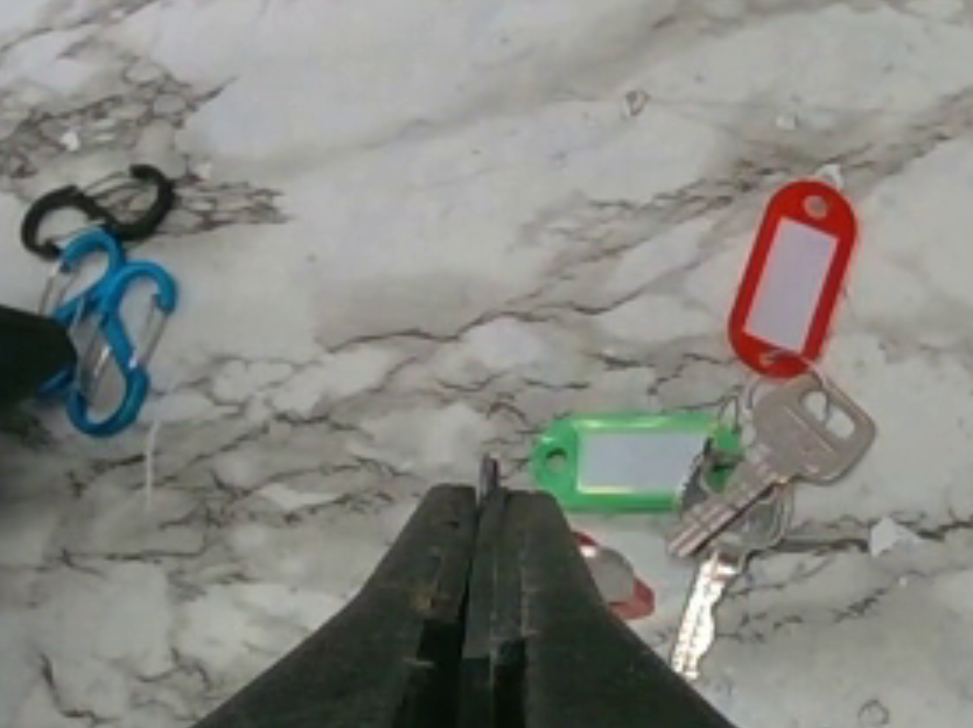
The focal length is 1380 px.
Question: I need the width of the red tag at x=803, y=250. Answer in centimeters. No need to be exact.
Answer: It measures about 2 centimeters.

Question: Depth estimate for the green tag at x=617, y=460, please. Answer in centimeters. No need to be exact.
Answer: I'd say 32 centimeters.

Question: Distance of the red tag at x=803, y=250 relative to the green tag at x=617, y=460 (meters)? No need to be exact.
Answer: I'd say 0.06 meters.

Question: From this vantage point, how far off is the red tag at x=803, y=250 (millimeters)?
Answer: The depth is 320 millimeters.

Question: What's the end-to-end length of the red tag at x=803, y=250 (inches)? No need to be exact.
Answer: About 2 inches.

